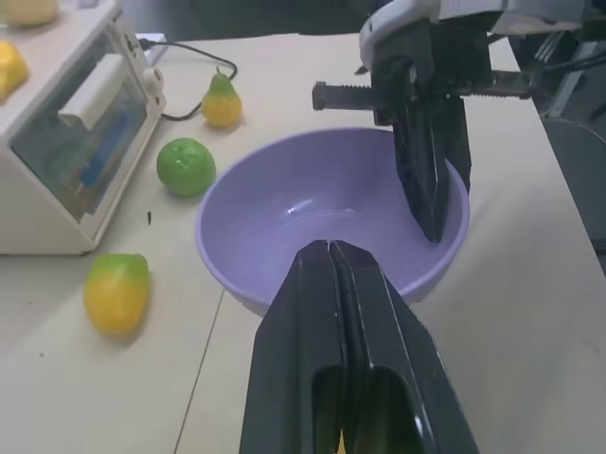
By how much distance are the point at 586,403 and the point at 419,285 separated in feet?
0.789

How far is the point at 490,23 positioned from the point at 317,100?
0.095 meters

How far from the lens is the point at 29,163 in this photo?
322 mm

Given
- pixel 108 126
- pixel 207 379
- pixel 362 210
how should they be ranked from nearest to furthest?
1. pixel 362 210
2. pixel 207 379
3. pixel 108 126

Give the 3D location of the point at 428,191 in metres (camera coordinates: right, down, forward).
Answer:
(0.065, -0.019, 0.195)

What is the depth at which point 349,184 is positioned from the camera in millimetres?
239

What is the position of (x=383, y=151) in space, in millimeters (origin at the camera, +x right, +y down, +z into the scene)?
(49, -47, 228)

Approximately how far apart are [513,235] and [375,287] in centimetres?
37.1

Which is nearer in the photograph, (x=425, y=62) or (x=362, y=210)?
(x=425, y=62)

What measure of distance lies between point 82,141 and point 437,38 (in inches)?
14.28

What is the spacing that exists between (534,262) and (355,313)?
0.364 meters

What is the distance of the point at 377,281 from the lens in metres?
0.071

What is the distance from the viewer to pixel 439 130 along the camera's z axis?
198 millimetres

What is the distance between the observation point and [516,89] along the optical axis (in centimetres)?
20.0

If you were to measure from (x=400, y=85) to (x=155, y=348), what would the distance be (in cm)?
29.4

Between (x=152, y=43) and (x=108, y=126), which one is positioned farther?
(x=152, y=43)

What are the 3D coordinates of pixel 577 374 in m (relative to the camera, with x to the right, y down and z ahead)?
(0.217, 0.116, 0.293)

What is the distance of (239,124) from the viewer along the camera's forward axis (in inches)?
21.61

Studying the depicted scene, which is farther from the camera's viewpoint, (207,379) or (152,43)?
(152,43)

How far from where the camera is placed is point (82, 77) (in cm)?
39.1

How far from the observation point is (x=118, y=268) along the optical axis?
13.46 inches

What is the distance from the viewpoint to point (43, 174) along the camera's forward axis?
0.335 meters

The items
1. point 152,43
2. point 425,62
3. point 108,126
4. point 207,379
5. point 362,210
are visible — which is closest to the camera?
point 425,62
